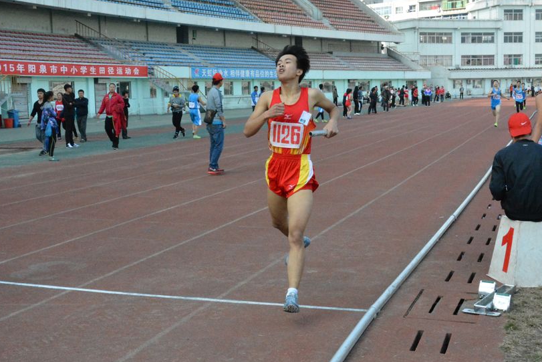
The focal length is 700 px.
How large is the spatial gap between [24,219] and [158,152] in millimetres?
10033

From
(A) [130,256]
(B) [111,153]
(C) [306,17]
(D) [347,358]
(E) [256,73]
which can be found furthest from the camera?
(C) [306,17]

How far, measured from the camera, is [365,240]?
26.7 feet

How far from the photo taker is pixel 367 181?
13.1 m

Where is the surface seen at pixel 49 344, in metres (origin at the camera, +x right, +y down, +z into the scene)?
(-1.54, 1.14, 4.84)

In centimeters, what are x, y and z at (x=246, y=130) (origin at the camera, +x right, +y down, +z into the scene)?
(-20, -41, 567)

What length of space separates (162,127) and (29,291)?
1003 inches

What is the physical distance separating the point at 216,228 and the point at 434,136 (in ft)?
54.1

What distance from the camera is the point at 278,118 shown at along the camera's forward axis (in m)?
5.55

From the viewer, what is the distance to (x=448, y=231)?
8537mm

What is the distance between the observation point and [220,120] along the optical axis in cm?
1429

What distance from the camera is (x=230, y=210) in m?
10.3

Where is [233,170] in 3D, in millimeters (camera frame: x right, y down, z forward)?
(-823, -235, 15298)

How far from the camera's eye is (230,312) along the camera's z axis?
553cm

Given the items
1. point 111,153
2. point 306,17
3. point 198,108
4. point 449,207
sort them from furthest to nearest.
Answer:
point 306,17 > point 198,108 > point 111,153 > point 449,207

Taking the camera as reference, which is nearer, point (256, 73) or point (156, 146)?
point (156, 146)

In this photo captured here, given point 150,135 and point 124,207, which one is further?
point 150,135

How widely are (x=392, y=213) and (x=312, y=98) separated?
4509 mm

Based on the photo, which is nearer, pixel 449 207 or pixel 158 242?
pixel 158 242

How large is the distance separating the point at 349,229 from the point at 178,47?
138ft

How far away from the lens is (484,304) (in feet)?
17.8

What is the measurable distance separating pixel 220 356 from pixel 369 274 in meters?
2.44

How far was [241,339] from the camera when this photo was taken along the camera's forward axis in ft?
16.1
